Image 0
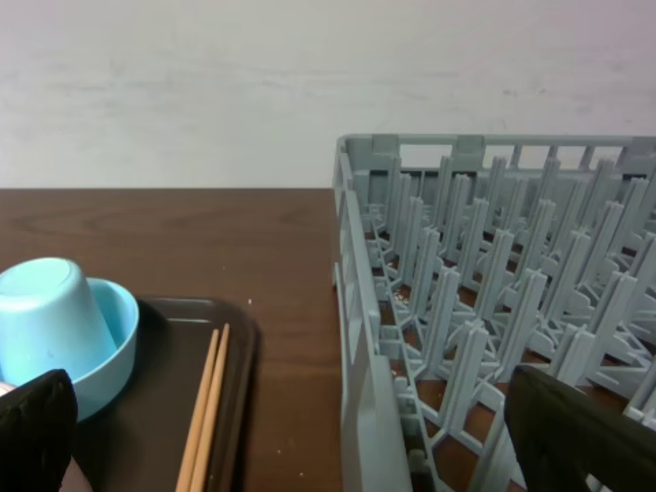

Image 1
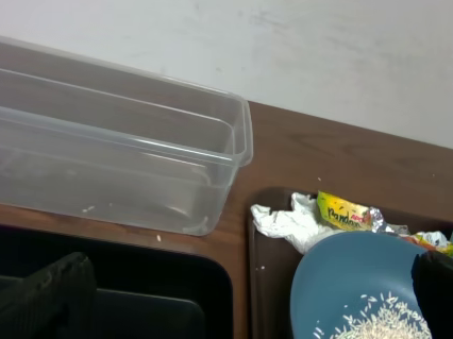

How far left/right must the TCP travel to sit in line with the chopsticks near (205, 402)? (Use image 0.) 50 millimeters left
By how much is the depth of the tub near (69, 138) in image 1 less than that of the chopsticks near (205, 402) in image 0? 46 millimeters
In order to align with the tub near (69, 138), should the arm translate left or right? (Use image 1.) left
